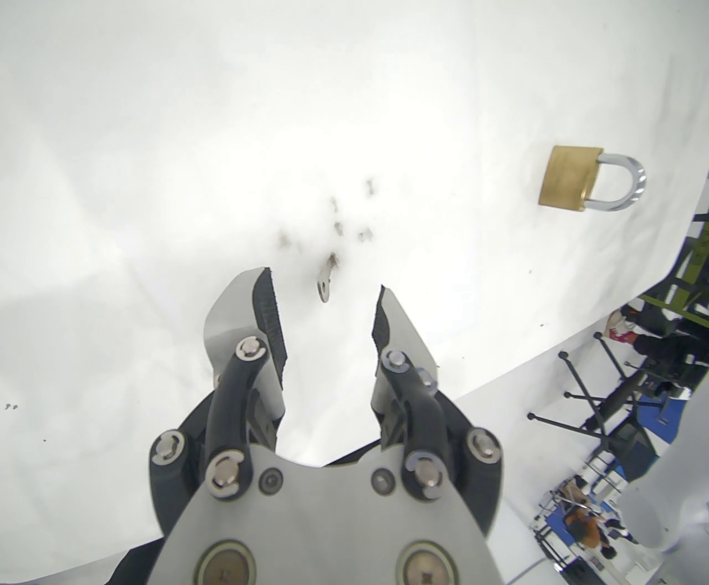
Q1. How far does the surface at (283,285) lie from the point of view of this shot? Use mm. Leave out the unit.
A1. 154

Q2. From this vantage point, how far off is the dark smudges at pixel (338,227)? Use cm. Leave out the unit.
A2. 15.1

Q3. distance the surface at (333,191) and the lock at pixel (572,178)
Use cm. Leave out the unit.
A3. 18.3

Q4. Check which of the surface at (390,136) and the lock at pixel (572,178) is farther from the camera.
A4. lock at pixel (572,178)

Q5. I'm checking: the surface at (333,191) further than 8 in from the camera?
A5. nope

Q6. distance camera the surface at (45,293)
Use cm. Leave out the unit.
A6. 11.0

